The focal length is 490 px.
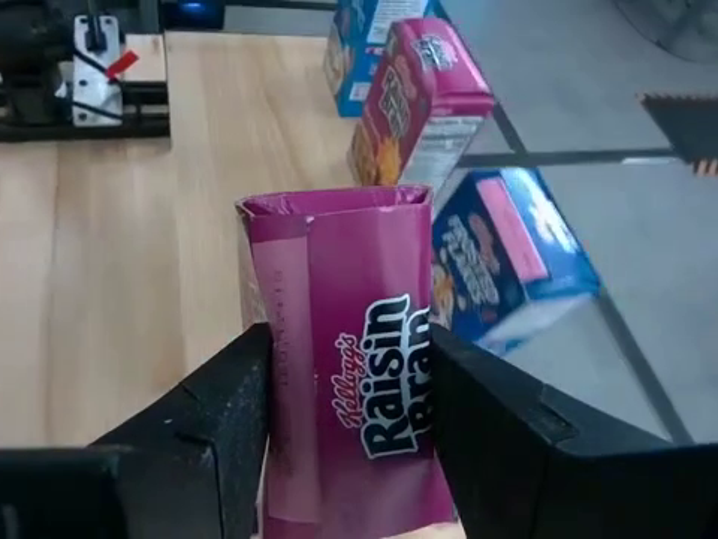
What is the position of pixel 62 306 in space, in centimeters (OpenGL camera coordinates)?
(-27.2, -3.4, -41.7)

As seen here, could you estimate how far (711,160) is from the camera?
2.320 m

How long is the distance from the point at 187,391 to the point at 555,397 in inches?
2.13

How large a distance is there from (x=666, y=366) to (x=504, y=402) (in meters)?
1.881

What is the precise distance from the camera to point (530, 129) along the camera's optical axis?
2.118 m

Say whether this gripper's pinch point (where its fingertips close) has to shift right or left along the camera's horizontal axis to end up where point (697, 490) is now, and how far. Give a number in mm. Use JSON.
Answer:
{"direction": "right", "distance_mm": 28}

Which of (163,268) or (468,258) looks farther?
(163,268)

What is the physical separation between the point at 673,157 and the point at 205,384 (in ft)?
8.713

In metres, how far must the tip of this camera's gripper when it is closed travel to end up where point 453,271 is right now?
0.165

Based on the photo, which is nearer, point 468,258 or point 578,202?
point 468,258

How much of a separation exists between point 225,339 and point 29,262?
0.886ft

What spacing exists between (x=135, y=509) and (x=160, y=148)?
56.2 cm

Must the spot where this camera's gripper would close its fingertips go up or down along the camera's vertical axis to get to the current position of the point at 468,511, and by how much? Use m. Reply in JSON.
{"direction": "down", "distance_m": 0.023}

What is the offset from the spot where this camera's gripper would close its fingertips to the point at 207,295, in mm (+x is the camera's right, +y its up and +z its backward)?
(-98, 1, -195)

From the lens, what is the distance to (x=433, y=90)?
0.270m

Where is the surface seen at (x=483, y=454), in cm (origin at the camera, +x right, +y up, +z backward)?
(1.9, -2.8, -7.7)

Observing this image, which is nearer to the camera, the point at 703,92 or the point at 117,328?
the point at 117,328

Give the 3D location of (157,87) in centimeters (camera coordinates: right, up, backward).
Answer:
(-23.9, 21.6, -55.0)

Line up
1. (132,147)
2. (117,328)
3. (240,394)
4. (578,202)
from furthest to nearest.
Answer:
(578,202) > (132,147) > (117,328) > (240,394)

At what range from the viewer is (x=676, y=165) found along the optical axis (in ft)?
7.365

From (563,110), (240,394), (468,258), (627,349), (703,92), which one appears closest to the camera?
(240,394)

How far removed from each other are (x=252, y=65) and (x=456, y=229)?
27.6 centimetres

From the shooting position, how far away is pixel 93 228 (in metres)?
0.464

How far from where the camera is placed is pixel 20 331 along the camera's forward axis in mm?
396

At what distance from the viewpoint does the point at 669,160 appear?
7.360ft

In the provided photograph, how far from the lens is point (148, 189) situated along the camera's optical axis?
504mm

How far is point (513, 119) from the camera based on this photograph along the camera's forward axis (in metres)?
2.127
